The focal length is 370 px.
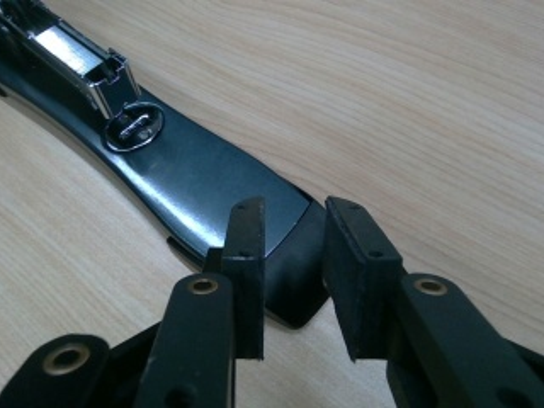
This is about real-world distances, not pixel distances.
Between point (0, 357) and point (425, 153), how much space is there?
194mm

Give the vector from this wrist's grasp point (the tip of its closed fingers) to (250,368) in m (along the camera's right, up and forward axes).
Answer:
(-0.014, -0.052, 0.019)

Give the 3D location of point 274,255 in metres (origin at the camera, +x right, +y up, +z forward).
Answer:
(0.001, -0.019, 0.137)

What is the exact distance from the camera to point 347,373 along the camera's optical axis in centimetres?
13.0

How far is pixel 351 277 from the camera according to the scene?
0.078 meters

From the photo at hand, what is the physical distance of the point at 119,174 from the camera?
15.6 cm

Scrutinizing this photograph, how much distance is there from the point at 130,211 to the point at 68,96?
6.2 cm

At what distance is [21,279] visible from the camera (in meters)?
0.146

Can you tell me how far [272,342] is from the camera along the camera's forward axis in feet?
0.444

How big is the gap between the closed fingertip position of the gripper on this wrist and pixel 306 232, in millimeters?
31

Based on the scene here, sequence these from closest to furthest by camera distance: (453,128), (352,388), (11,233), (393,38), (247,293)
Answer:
1. (247,293)
2. (352,388)
3. (11,233)
4. (453,128)
5. (393,38)

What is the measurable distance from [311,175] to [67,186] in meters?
0.112

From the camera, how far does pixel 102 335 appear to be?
0.447 feet

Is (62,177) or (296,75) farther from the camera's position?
(296,75)

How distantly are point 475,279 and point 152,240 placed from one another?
0.131 m

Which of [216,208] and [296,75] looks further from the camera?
[296,75]

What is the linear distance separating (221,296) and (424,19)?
22.5cm

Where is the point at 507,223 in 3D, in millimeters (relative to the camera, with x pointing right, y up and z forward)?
(100, -8, 158)

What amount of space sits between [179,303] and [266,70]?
16.6 cm

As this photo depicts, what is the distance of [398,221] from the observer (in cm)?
15.8

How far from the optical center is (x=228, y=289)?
68mm

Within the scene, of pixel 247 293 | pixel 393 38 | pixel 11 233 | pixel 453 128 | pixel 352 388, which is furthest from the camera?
pixel 393 38

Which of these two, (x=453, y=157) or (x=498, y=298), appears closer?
(x=498, y=298)

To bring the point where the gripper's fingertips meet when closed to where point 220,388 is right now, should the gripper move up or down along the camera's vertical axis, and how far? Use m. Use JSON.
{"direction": "down", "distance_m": 0.017}

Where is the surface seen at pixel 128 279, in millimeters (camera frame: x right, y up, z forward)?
(-57, -30, 146)

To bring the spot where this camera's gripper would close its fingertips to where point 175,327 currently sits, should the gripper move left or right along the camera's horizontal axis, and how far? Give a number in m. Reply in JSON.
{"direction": "left", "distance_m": 0.022}

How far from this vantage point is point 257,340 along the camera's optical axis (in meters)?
0.078
